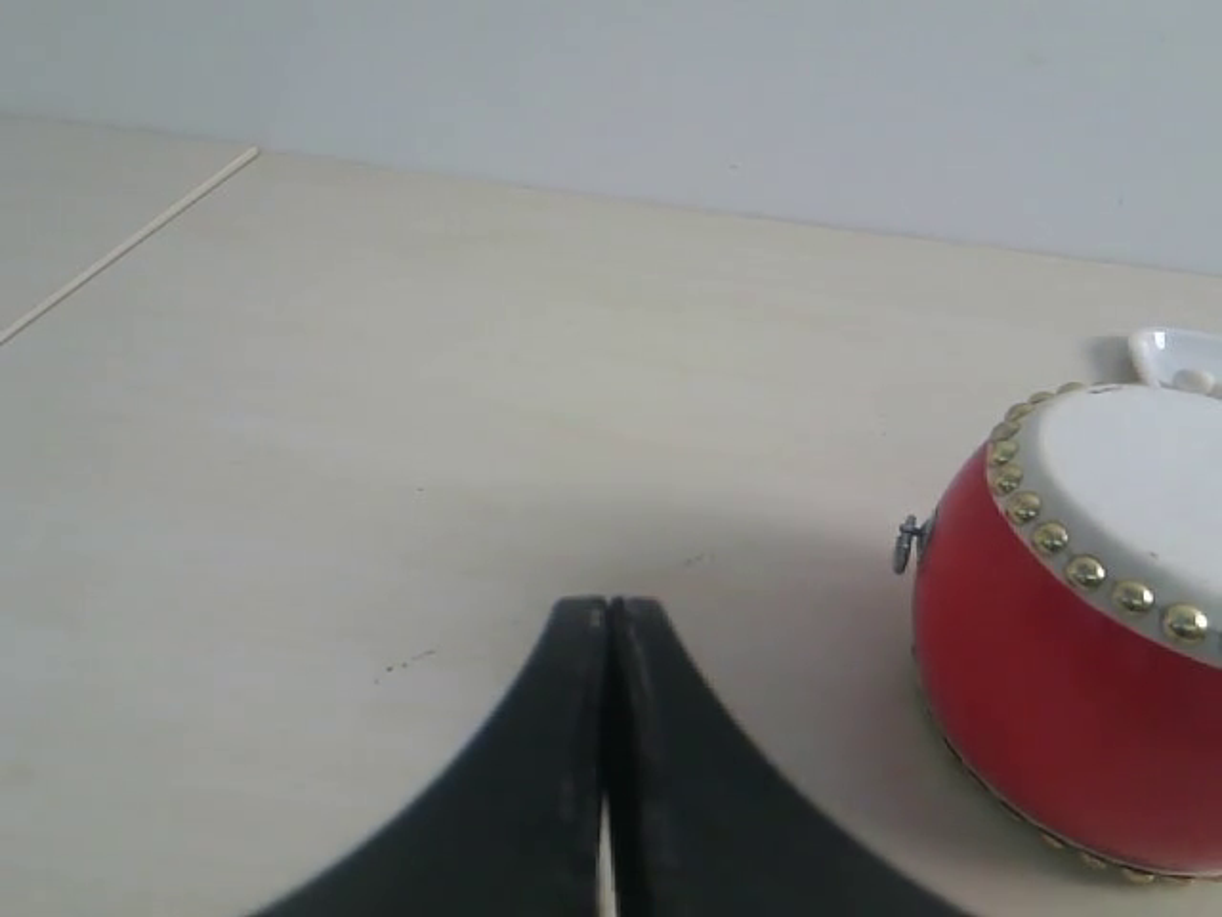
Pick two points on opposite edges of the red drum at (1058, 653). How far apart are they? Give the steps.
True size ≈ 13.2 cm
Edge pixels: (1058, 392), (1058, 845)
Size in the image = 845 − 392 = 453 px
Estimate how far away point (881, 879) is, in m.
0.063
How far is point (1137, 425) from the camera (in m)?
0.273
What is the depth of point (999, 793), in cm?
28.3
